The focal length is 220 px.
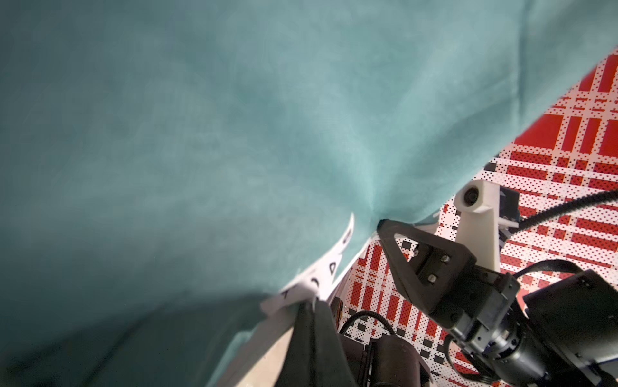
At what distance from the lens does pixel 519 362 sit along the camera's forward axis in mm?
186

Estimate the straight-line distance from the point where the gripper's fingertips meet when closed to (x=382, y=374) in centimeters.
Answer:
24.9

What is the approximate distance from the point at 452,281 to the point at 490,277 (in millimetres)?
29

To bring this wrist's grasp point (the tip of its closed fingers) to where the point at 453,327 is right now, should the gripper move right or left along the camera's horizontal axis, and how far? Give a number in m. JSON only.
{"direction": "right", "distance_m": 0.112}

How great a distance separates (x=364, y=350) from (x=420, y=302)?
16.7 cm

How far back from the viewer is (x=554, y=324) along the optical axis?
18.2 cm

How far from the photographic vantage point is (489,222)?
0.216 metres

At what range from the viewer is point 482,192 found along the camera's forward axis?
22.1 cm

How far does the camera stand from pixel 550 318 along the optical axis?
18.5cm

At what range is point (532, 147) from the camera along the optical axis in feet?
1.594

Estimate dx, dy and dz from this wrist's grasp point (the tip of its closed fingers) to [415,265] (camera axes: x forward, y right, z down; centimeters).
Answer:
(12.2, 10.5, 1.9)

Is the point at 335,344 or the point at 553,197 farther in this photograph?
the point at 553,197

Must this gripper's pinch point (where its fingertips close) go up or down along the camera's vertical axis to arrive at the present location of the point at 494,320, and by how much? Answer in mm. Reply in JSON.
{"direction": "down", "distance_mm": 44}

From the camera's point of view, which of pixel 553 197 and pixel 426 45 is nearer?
pixel 426 45

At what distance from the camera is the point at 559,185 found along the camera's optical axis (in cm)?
47.1

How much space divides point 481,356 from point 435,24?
10.18 inches

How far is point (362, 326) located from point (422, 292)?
527 millimetres

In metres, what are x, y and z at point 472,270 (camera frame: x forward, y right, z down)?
(0.195, 0.147, 0.066)

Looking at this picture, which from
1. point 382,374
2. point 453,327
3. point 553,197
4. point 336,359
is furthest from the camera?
point 553,197

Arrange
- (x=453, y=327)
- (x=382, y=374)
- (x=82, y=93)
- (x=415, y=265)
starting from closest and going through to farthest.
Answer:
1. (x=82, y=93)
2. (x=453, y=327)
3. (x=415, y=265)
4. (x=382, y=374)

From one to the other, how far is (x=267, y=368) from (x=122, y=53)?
0.150m

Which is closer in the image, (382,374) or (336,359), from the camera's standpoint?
(336,359)

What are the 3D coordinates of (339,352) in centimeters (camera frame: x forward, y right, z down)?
(6.5, 0.9, 4.5)

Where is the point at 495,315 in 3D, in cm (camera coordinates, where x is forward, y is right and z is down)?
(17.0, 14.6, 9.1)

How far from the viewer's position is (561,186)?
47.0 centimetres

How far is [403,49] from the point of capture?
5.5 centimetres

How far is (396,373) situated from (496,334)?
142 millimetres
